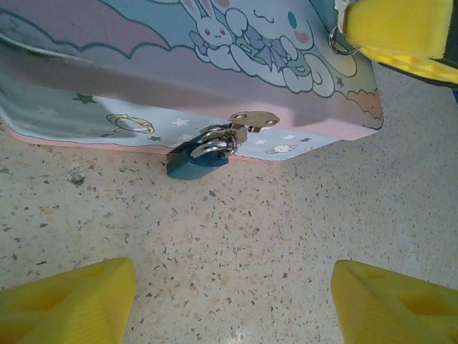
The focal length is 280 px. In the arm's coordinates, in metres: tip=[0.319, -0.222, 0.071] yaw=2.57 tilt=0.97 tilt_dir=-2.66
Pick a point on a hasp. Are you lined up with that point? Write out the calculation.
Hasp: pixel (248, 120)
Spot straight below the gripper: (163, 271)
Error right in the image: about 0.004 m
Error up in the image: about 0.056 m
Image right, in the arm's axes = (cos(yaw), sin(yaw)) = (cos(2.57), sin(2.57)) = (-0.841, 0.541)
Image up, in the arm's axes = (-sin(yaw), cos(yaw)) = (-0.541, -0.841)
Move = error right * image right + error up * image up = 0.004 * (-0.841, 0.541) + 0.056 * (-0.541, -0.841) = (-0.034, -0.045) m
New position = tip + move = (0.319, -0.222) + (-0.034, -0.045) = (0.285, -0.267) m
Length of the move = sqrt((-0.034)^2 + (-0.045)^2) = 0.056 m
Lined up (within 0.02 m)? 0.056 >= 0.02, so no
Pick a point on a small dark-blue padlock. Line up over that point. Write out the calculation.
Small dark-blue padlock: pixel (196, 159)
Spot straight below the gripper: (163, 271)
Error right in the image: about 0.001 m
Error up in the image: about 0.050 m
Image right, in the arm's axes = (cos(yaw), sin(yaw)) = (cos(2.57), sin(2.57)) = (-0.841, 0.541)
Image up, in the arm's axes = (-sin(yaw), cos(yaw)) = (-0.541, -0.841)
Move = error right * image right + error up * image up = 0.001 * (-0.841, 0.541) + 0.050 * (-0.541, -0.841) = (-0.028, -0.042) m
New position = tip + move = (0.319, -0.222) + (-0.028, -0.042) = (0.291, -0.264) m
Length of the move = sqrt((-0.028)^2 + (-0.042)^2) = 0.050 m
Lined up to begin with (within 0.02 m)? 0.050 >= 0.02, so no
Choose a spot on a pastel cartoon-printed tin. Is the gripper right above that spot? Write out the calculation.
Pastel cartoon-printed tin: pixel (143, 43)
Spot straight below the gripper: (163, 271)
Error right in the image: about -0.042 m
Error up in the image: about 0.060 m
Image right, in the arm's axes = (cos(yaw), sin(yaw)) = (cos(2.57), sin(2.57)) = (-0.841, 0.541)
Image up, in the arm's axes = (-sin(yaw), cos(yaw)) = (-0.541, -0.841)
Move = error right * image right + error up * image up = -0.042 * (-0.841, 0.541) + 0.060 * (-0.541, -0.841) = (0.003, -0.073) m
New position = tip + move = (0.319, -0.222) + (0.003, -0.073) = (0.322, -0.295) m
Length of the move = sqrt(0.003^2 + (-0.073)^2) = 0.073 m
Lined up (within 0.02 m)? 0.073 >= 0.02, so no
